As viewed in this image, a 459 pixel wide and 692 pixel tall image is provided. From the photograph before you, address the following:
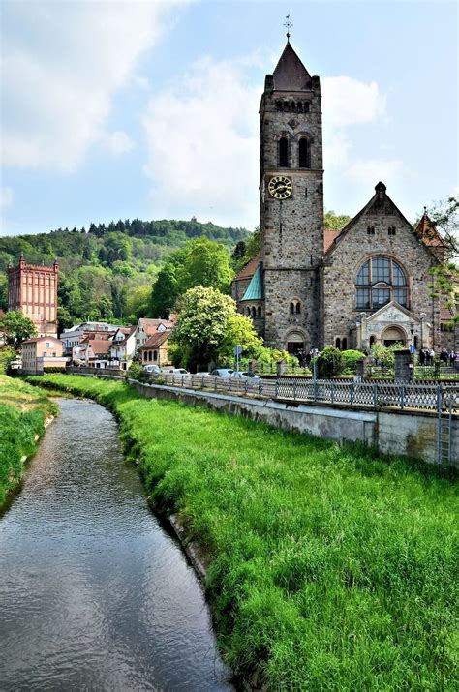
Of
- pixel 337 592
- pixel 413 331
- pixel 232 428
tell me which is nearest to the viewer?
pixel 337 592

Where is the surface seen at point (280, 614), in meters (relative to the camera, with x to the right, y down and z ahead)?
(0.77, 4.04, 8.48)

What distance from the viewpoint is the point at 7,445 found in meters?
23.5

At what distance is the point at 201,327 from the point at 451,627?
4269 centimetres

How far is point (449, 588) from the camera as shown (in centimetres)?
850

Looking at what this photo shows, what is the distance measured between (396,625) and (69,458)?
2093 centimetres

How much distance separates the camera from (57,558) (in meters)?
13.7

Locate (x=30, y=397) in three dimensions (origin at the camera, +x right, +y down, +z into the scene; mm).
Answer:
(-17615, 4543, 49844)

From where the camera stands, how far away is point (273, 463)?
16953mm

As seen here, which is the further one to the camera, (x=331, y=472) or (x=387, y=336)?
(x=387, y=336)

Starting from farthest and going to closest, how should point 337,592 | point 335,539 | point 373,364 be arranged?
point 373,364
point 335,539
point 337,592

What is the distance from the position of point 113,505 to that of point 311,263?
39885 millimetres

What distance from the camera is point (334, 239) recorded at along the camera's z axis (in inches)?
2152

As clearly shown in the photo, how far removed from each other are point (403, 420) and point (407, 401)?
1.87ft

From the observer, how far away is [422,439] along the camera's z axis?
14719 mm

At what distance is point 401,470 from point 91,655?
8365 millimetres

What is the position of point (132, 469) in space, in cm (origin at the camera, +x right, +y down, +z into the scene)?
(-410, 522, 2372)

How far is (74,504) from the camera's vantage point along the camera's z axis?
18.4 metres

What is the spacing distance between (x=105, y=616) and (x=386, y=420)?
9.26 m

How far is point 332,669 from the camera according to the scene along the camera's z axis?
22.9 ft

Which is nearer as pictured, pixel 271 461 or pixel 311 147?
pixel 271 461

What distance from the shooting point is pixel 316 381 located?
68.4ft

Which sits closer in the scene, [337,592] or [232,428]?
[337,592]
